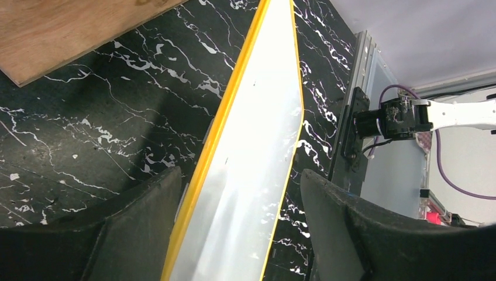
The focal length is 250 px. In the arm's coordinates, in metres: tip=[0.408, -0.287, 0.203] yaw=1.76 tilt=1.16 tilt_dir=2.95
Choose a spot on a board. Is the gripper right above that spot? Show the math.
Board: at (52, 29)
Going straight down, the gripper lands at: (219, 173)
Offset right in the picture ≈ -0.093 m
Offset up in the picture ≈ 0.139 m
Picture right, in the arm's axes = (cos(yaw), sin(yaw)) = (cos(1.76), sin(1.76)) = (-0.188, 0.982)
Picture up, in the arm's axes = (-sin(yaw), cos(yaw)) = (-0.982, -0.188)
Move = offset right * picture right + offset up * picture up = -0.093 * (-0.188, 0.982) + 0.139 * (-0.982, -0.188) = (-0.119, -0.117) m
Goal = tip + move = (0.408, -0.287) + (-0.119, -0.117) = (0.289, -0.404) m
Length of the move = sqrt((-0.119)^2 + (-0.117)^2) = 0.167 m
Lined up (within 0.02 m)? 0.167 >= 0.02, so no
